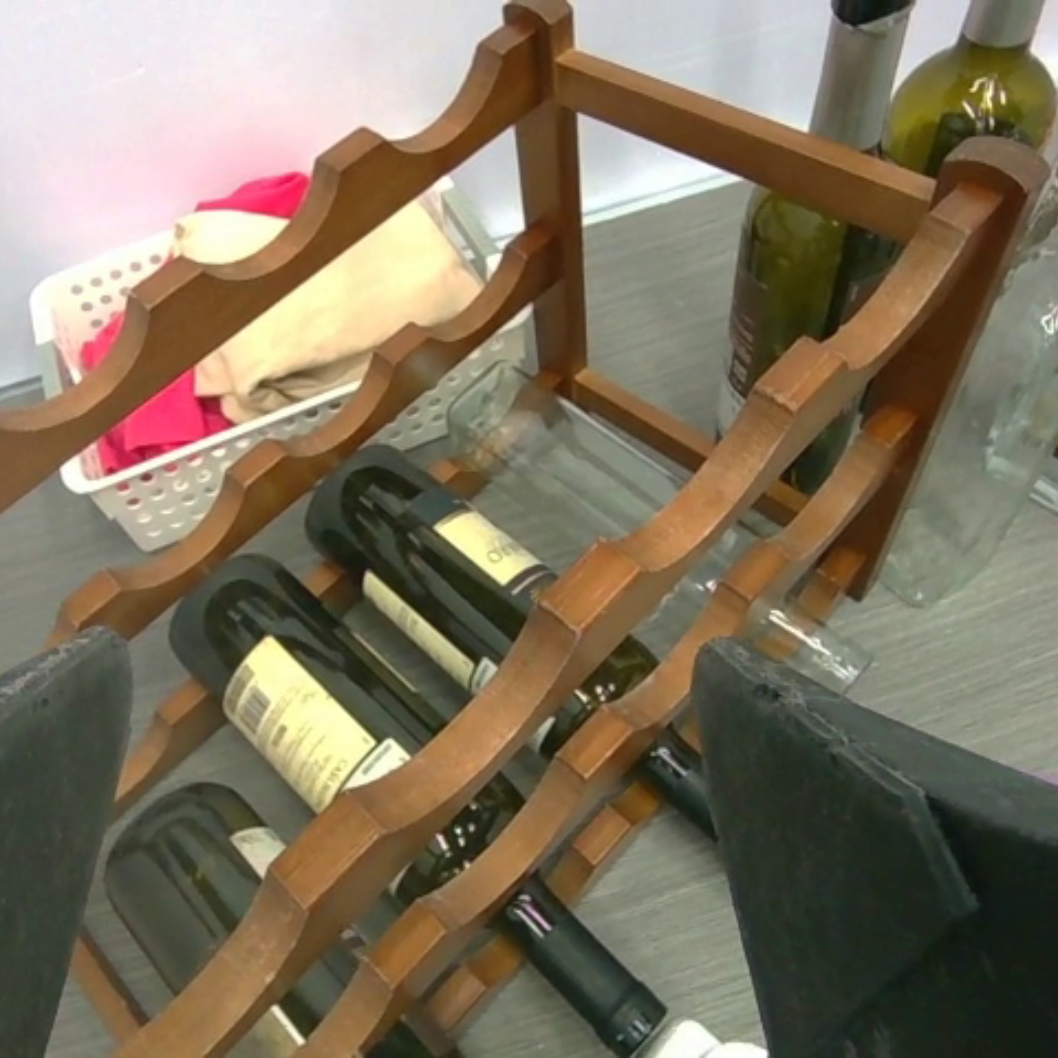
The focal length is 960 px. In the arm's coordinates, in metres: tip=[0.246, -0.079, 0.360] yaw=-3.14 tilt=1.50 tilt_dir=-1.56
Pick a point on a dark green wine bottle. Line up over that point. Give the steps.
Dark green wine bottle: at (325, 706)
Where the gripper would land: (546, 1025)
Offset right in the picture ≈ -0.088 m
Offset up in the picture ≈ 0.121 m
Picture right, in the arm's axes = (cos(yaw), sin(yaw)) = (cos(-3.14), sin(-3.14)) = (-1.000, -0.002)
Picture up, in the arm's axes = (-sin(yaw), cos(yaw)) = (0.002, -1.000)
Move = offset right × picture right + offset up × picture up = -0.088 × (-1.000, -0.002) + 0.121 × (0.002, -1.000) = (0.088, -0.121) m
New position = tip + move = (0.246, -0.079) + (0.088, -0.121) = (0.334, -0.200) m
Distance to move = √(0.088² + (-0.121)²) = 0.150 m
Lined up to begin with (within 0.02 m)? 0.150 ≥ 0.02, so no
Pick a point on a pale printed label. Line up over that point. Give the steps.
Pale printed label: at (468, 530)
Where the gripper would land: (546, 1025)
Offset right in the picture ≈ -0.019 m
Offset up in the picture ≈ 0.212 m
Picture right, in the arm's axes = (cos(yaw), sin(yaw)) = (cos(-3.14), sin(-3.14)) = (-1.000, -0.002)
Picture up, in the arm's axes = (-sin(yaw), cos(yaw)) = (0.002, -1.000)
Move = offset right × picture right + offset up × picture up = -0.019 × (-1.000, -0.002) + 0.212 × (0.002, -1.000) = (0.019, -0.212) m
New position = tip + move = (0.246, -0.079) + (0.019, -0.212) = (0.265, -0.291) m
Distance to move = √(0.019² + (-0.212)²) = 0.213 m
Lined up to begin with (within 0.02 m)? 0.213 ≥ 0.02, so no
